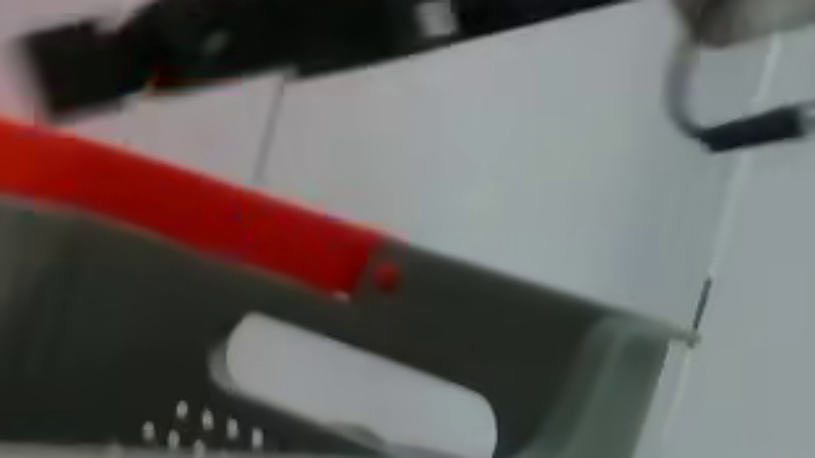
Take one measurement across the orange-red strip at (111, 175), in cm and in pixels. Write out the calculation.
Actual size ≈ 2.3 cm
Endpoints: (101, 217), (119, 149)
Apparent size = √((119 − 101)² + (217 − 149)²) = 70 px
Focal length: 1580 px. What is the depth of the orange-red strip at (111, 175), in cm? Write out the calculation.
Depth = focal length × actual size / apparent size = 1580 × 2.3 / 70 = 51.9 cm
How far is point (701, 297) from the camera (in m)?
0.953
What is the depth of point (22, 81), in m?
0.517
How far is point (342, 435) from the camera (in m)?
0.493
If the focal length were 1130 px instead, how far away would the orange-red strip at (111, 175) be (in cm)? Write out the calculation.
Depth = focal length × actual size / apparent size = 1130 × 2.3 / 70 = 37.1 cm
